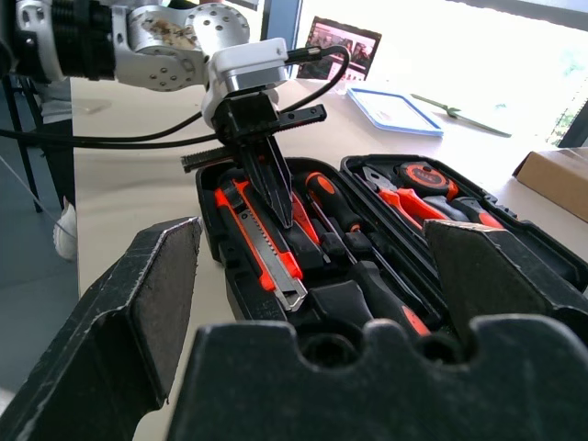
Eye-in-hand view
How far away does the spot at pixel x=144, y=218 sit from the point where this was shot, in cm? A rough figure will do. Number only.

28

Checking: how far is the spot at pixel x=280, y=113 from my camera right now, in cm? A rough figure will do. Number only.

28

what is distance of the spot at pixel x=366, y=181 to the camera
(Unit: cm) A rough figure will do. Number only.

37

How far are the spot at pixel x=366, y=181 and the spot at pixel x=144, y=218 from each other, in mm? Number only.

214

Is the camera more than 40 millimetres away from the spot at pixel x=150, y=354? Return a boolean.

true

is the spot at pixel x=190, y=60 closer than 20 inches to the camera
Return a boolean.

true

